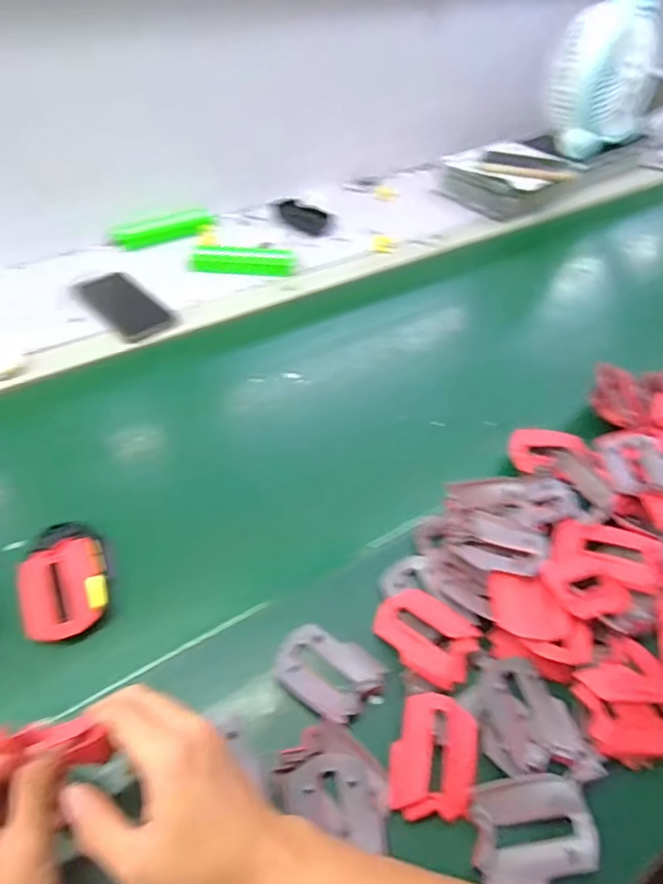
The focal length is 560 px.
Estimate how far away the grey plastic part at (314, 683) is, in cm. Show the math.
Edge pixels: (292, 630), (376, 696)
Real size ≈ 8.6 cm
Apparent size = √((376 - 292)² + (696 - 630)²) = 107 px
Depth = focal length · real size / apparent size = 560 · 8.6 / 107 = 45.0 cm
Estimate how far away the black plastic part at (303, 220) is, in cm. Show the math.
Edge pixels: (275, 205), (328, 228)
Real size ≈ 9.9 cm
Apparent size = √((328 - 275)² + (228 - 205)²) = 58 px
Depth = focal length · real size / apparent size = 560 · 9.9 / 58 = 95.6 cm
